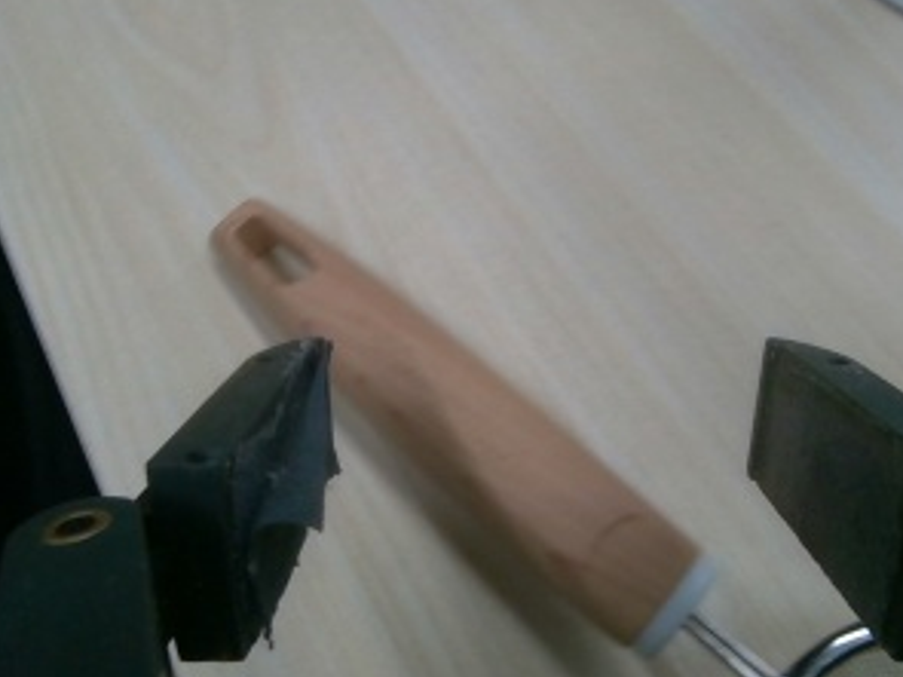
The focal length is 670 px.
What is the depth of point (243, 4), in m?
0.187
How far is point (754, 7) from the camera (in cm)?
20.1
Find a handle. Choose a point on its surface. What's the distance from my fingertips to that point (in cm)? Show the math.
Where the fingertips would meet: pixel (535, 372), depth ≈ 11.2 cm
Handle: pixel (619, 562), depth ≈ 10.5 cm
Ahead = object depth - fingertip depth = 10.5 - 11.2 = -0.7 cm
Right of the fingertips ≈ 1.3 cm
Down from the fingertips ≈ 3.0 cm
Distance = sqrt(ahead^2 + right^2 + down^2) = sqrt((-0.7)^2 + 1.3^2 + 3.0^2) = 3.3 cm
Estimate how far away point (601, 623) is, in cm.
10.6
